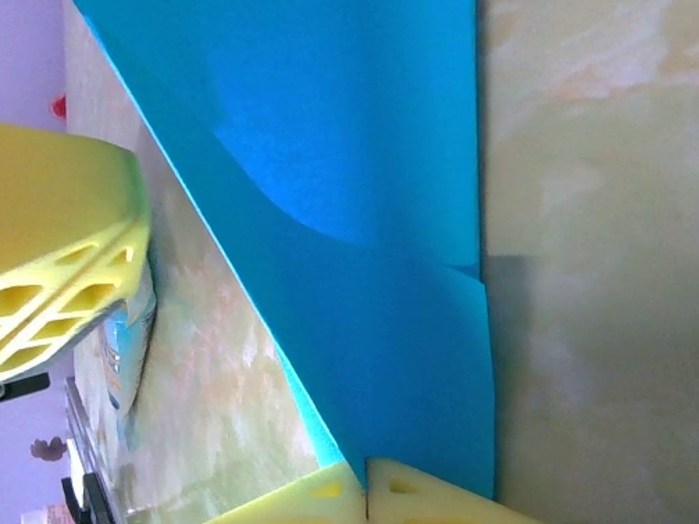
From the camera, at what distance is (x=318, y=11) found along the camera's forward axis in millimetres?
83

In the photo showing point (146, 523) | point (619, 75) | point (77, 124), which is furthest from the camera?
point (77, 124)

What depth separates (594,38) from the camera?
6.6 centimetres

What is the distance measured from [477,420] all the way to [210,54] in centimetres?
6.8

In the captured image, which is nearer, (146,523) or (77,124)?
(146,523)

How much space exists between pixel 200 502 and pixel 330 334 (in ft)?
0.533

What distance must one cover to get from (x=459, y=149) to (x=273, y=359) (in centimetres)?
8.9

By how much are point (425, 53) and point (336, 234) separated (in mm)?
30

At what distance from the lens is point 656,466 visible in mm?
61

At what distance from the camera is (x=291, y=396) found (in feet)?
0.459

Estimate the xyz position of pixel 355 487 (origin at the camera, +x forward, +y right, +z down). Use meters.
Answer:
(0.079, 0.001, 0.033)

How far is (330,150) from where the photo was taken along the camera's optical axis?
0.274ft

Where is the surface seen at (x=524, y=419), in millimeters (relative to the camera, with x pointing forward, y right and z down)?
(77, 25, 23)

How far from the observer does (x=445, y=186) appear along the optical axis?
0.081m

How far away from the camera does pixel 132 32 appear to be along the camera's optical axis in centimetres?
8.1

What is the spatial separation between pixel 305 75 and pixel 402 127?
17 millimetres

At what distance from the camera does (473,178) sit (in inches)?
3.15

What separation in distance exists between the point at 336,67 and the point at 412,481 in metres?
0.064

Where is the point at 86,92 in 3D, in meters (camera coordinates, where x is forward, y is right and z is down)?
(0.422, -0.204, -0.132)

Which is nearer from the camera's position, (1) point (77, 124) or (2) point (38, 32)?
(1) point (77, 124)

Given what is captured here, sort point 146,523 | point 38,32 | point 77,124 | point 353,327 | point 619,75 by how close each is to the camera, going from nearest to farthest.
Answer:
point 619,75
point 353,327
point 146,523
point 77,124
point 38,32

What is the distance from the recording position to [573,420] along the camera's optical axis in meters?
0.070

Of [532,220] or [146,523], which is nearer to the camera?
[532,220]
